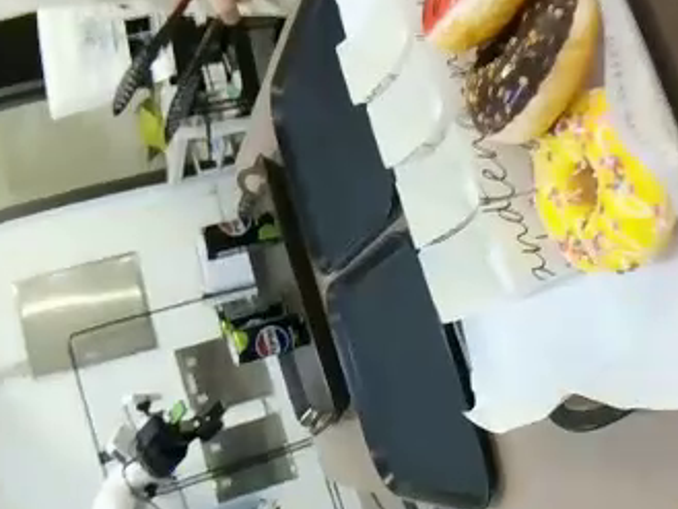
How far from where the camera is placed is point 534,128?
1.200 feet

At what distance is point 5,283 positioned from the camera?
11.075 ft

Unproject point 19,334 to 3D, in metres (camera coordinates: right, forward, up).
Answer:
(-1.522, 3.346, -0.347)

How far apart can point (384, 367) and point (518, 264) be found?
358 mm

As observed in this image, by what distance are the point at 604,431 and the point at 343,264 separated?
1.282 ft

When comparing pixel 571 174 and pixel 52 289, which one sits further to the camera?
pixel 52 289

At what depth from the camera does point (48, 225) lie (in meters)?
3.456

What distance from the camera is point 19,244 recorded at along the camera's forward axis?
3418mm

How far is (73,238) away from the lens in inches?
136.45

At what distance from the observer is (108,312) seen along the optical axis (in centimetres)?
343.7

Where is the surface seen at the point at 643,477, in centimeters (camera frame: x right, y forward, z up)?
(19.0, 42.9, -13.9)

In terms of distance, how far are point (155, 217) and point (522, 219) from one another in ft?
10.814

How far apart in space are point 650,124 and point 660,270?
75 mm

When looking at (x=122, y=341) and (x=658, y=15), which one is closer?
(x=658, y=15)

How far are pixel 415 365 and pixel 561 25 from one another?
399 millimetres

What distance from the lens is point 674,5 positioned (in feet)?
1.069

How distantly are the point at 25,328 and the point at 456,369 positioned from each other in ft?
10.459

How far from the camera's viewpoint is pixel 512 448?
0.590 meters

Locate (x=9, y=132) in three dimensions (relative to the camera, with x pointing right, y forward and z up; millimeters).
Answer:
(-1644, 3479, 618)

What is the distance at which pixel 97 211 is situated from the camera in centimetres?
351.0
